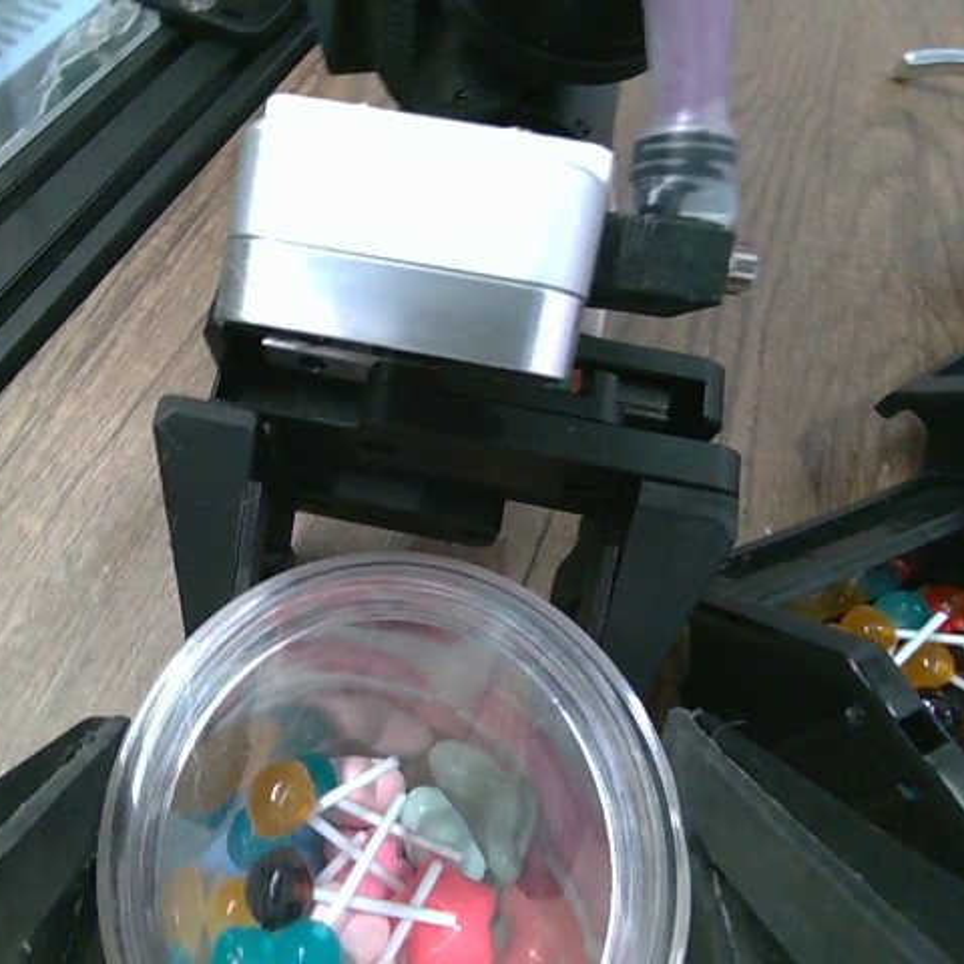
(1) What movement along the gripper's own three axes takes its tips to the jar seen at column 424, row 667? Answer in a sentence.
Solution: You'd move 0.4 centimeters to the right, 0.3 centimeters up and 1.4 centimeters forward.
